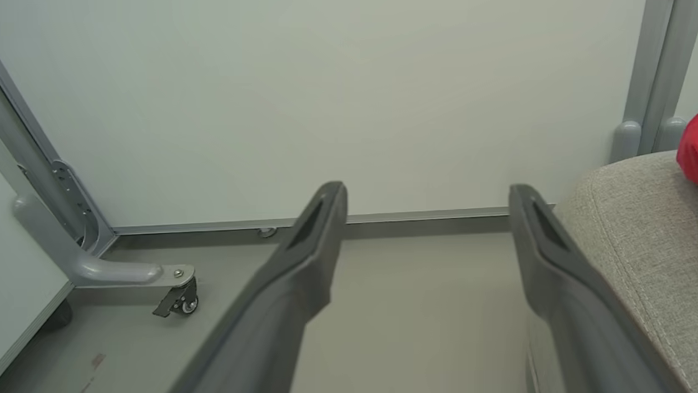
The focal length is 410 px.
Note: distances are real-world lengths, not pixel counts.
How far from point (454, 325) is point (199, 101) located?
52.0cm

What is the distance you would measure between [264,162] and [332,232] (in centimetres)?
63.3

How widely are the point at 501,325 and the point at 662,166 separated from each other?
0.364 m

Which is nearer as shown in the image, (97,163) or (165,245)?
(97,163)

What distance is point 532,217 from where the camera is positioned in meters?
0.089

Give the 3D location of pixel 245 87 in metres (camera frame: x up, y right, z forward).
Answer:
(0.166, -0.155, 0.631)

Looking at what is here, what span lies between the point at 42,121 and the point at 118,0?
278 mm

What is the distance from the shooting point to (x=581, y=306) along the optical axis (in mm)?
67

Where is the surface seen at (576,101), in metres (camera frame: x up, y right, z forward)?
(0.138, 0.336, 0.550)

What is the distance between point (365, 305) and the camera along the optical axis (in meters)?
0.686

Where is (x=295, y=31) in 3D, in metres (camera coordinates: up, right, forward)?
(0.230, -0.074, 0.566)

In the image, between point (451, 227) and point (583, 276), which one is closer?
point (583, 276)

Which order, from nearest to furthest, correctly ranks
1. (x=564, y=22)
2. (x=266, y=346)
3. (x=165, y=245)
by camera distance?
(x=266, y=346), (x=564, y=22), (x=165, y=245)

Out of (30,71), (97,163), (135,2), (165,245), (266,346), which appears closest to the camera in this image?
(266,346)

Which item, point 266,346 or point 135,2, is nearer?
point 266,346

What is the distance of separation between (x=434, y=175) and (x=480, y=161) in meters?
0.080

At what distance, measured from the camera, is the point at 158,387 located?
65.8cm

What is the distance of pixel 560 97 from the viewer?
550 millimetres

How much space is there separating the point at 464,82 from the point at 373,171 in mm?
214

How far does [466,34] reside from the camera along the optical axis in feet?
1.719

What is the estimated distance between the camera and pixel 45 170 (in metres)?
0.765

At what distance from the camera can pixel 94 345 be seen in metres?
0.750

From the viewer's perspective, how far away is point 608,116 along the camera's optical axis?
553mm
